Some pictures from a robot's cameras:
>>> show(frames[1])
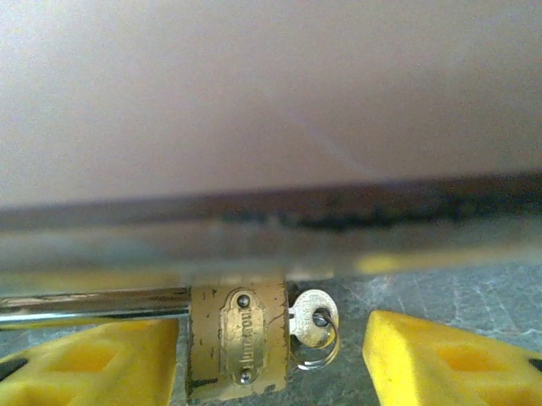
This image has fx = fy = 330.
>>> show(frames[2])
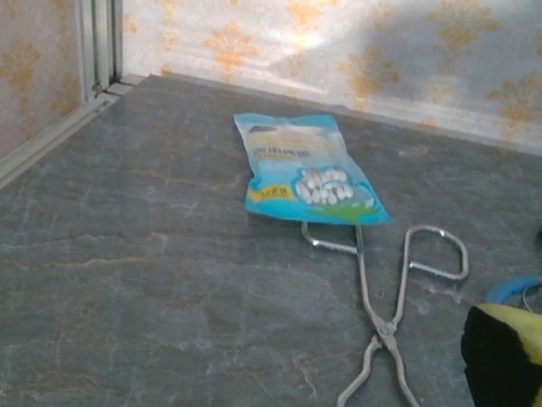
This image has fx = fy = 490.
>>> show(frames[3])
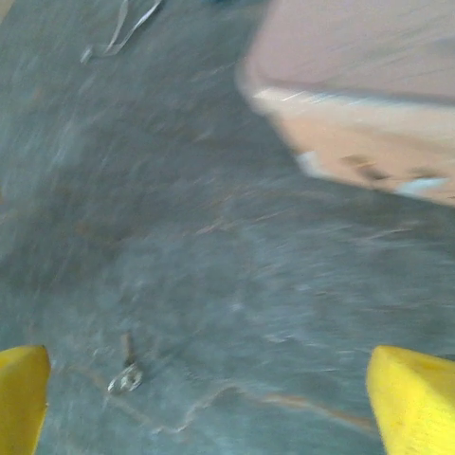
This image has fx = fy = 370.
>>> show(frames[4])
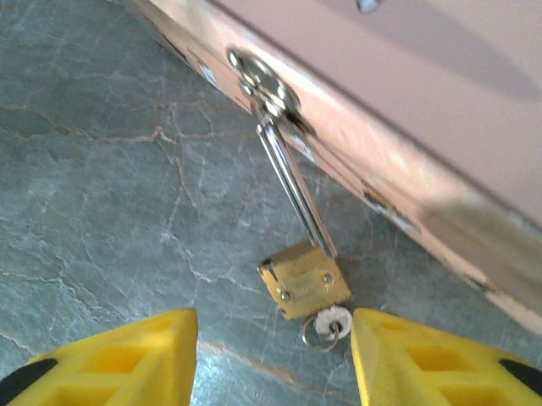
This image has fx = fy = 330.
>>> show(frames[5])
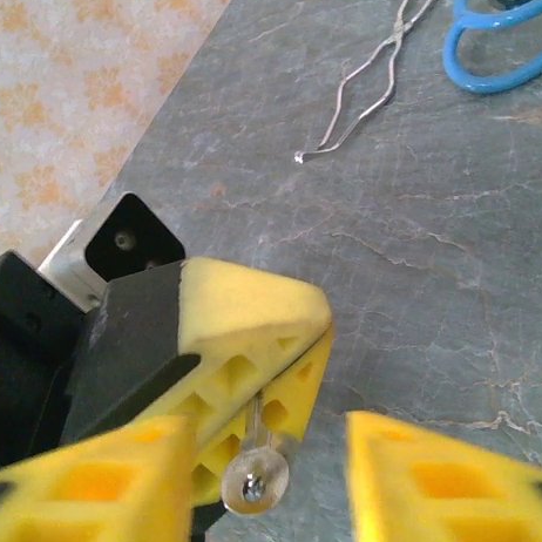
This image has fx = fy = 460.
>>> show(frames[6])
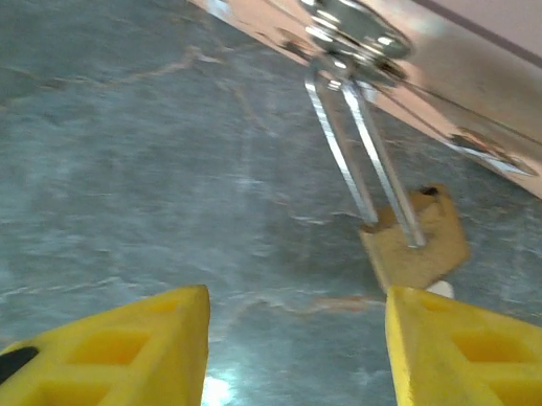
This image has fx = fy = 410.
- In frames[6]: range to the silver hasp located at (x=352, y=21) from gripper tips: 6.3 centimeters
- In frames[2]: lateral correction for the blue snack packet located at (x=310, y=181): Right
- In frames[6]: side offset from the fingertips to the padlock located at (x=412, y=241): Right by 3.3 centimeters
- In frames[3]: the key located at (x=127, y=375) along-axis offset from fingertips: 9.9 centimeters
